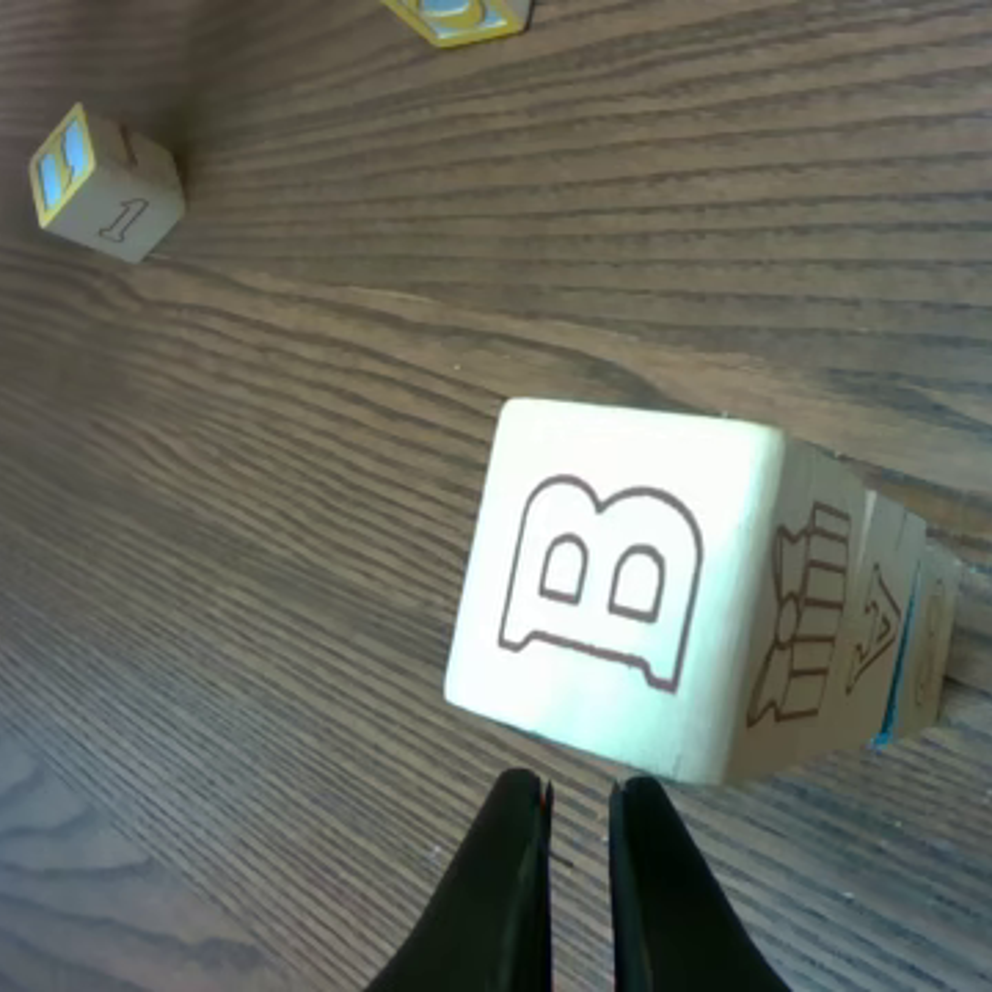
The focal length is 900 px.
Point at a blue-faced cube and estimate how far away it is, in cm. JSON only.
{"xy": [106, 183], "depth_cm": 26.4}
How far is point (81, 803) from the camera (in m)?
0.261
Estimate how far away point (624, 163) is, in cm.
19.8
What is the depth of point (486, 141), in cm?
22.1
